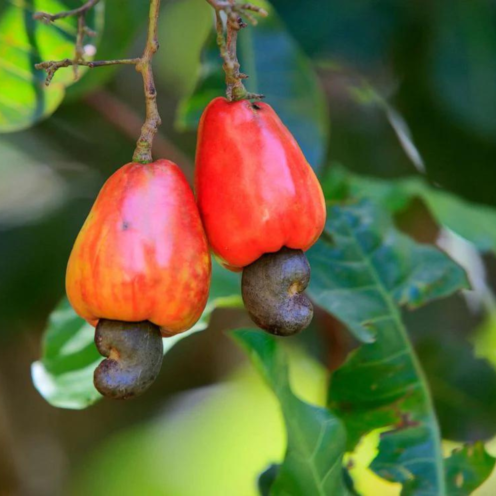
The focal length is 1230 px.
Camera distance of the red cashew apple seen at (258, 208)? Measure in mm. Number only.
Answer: 450
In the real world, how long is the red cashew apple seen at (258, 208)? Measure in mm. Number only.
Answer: 88
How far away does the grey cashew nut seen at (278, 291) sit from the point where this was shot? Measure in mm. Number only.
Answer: 453
